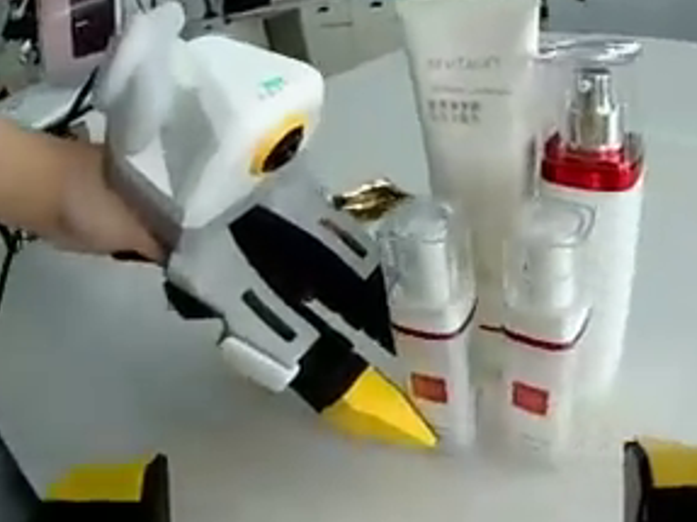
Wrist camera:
The small bottle measures 0.029 m across.
Between the small bottle @ (428, 321) and the tube @ (474, 134), the distance is 0.077 m.
